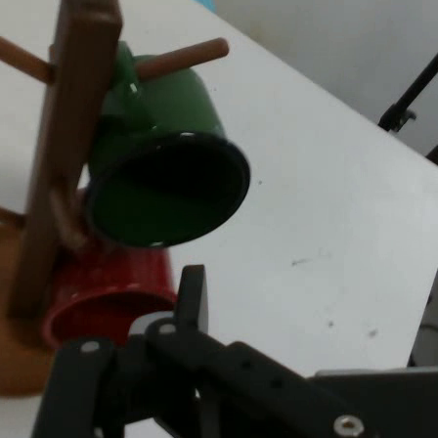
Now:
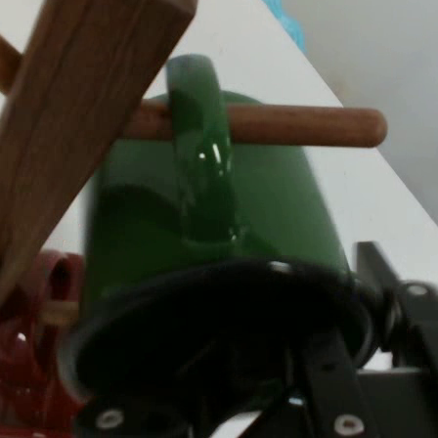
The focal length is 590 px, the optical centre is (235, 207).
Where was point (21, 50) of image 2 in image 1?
[1, 79]
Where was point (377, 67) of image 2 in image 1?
[284, 3]
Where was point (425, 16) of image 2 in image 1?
out of view
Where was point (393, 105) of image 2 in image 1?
[308, 30]
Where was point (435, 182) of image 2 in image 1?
[365, 84]
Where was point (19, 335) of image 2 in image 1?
hidden
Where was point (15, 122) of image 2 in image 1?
[59, 96]
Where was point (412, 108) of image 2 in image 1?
[324, 27]
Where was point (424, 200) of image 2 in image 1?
[362, 103]
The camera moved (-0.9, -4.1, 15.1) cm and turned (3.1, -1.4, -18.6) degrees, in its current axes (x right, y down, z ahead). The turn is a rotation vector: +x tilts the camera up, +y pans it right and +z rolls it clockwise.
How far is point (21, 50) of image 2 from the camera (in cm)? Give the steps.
Same point in image 1: (1, 79)
Lens distortion: small
With the camera's turn undone = (1, 79) rotated by (-3.1, 1.4, 18.6) degrees = (67, 49)
Disparity in x = 67 - 21 = 46 px
Pixels from centre = 67 - 235 = -168 px
Depth = (focal length * move right - pixels from centre * move ahead) / disparity = (590 * (-0.9) - (-168) * 15.1) / 46 = (-531 - (-2536.8)) / 46 = 2005.8 / 46 = 43.6 cm
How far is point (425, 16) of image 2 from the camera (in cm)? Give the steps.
Same point in image 1: out of view, so can't triangulate
Depth by eye ≈ 94.6 cm
